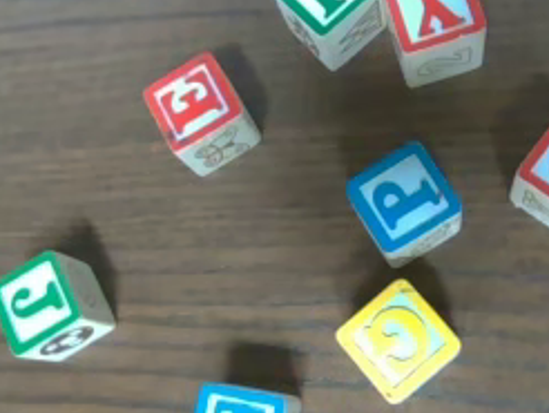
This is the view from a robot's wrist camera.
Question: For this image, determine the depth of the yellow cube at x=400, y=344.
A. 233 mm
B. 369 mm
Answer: A.

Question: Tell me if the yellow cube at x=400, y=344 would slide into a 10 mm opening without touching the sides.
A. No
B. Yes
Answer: A.

